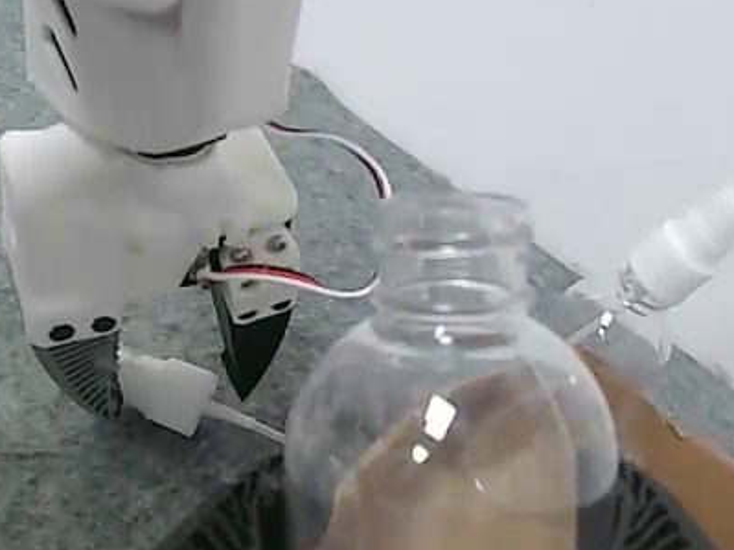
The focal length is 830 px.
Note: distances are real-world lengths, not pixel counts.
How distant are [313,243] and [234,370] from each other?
0.14 meters

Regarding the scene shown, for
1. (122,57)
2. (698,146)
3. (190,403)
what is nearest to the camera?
(122,57)

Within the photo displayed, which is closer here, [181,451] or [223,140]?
[223,140]

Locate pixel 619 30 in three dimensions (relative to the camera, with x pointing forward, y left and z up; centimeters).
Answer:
(41.4, -12.7, 12.4)

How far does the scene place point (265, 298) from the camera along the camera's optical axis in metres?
0.24

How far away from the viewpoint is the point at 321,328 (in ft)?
1.15

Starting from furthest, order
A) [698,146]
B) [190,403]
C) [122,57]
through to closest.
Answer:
[698,146], [190,403], [122,57]

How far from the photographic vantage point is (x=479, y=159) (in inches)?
18.93

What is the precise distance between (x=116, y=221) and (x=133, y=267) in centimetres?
1.4

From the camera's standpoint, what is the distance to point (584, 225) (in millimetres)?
458

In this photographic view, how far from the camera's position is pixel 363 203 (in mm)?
431

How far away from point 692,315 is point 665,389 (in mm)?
57

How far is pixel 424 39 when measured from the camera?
1.558ft

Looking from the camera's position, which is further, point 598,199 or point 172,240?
point 598,199

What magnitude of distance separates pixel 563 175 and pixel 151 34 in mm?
321

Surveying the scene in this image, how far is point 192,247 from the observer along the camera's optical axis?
210 mm

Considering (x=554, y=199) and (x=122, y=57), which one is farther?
(x=554, y=199)

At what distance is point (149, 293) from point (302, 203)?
0.20 meters

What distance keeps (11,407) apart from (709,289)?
336 millimetres

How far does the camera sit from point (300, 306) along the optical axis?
355 millimetres

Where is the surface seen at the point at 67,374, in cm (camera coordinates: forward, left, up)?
(23.3, 7.9, -2.7)

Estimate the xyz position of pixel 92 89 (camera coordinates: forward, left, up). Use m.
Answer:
(0.187, 0.058, 0.039)

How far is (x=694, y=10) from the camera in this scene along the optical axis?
1.284ft
